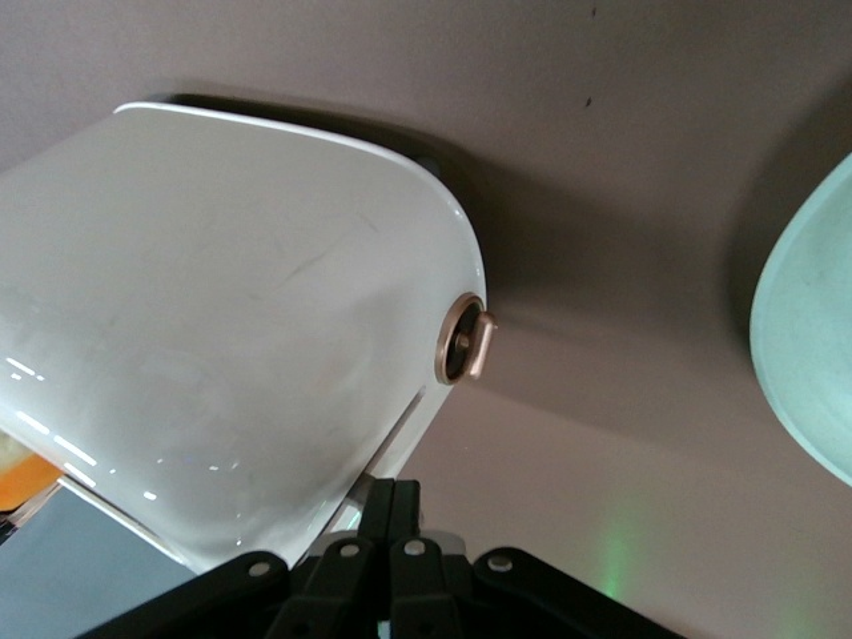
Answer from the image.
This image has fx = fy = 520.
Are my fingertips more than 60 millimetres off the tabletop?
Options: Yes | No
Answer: Yes
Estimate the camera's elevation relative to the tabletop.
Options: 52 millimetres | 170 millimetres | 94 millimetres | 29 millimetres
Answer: 170 millimetres
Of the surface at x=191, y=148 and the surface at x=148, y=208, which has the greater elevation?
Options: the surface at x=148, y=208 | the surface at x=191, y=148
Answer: the surface at x=148, y=208
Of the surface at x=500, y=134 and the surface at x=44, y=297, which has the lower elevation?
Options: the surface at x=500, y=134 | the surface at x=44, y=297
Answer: the surface at x=500, y=134
